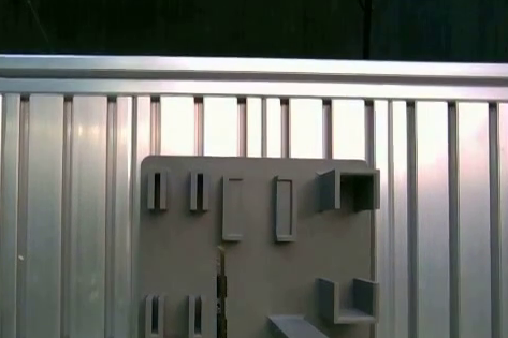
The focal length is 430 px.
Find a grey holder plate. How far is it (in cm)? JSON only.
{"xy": [291, 221], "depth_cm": 36.9}
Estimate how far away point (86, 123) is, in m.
0.386
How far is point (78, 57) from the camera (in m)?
0.387
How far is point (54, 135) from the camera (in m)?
0.385
